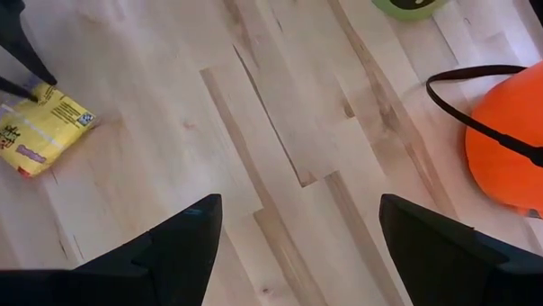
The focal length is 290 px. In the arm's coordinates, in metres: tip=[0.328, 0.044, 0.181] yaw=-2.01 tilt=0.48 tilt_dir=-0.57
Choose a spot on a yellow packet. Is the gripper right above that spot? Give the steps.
Yellow packet: at (40, 127)
Going straight down, the gripper lands at: (279, 200)
Gap right in the picture ≈ -0.225 m
Gap up in the picture ≈ 0.067 m
Picture right, in the arm's axes = (cos(yaw), sin(yaw)) = (cos(-2.01), sin(-2.01)) = (-0.425, -0.905)
Picture up, in the arm's axes = (-sin(yaw), cos(yaw)) = (0.905, -0.425)
Move = gap right × picture right + gap up × picture up = -0.225 × (-0.425, -0.905) + 0.067 × (0.905, -0.425) = (0.156, 0.175) m
New position = tip + move = (0.328, 0.044) + (0.156, 0.175) = (0.484, 0.219) m
Length of the move = √(0.156² + 0.175²) = 0.234 m
Lined up (within 0.02 m)? 0.234 ≥ 0.02, so no
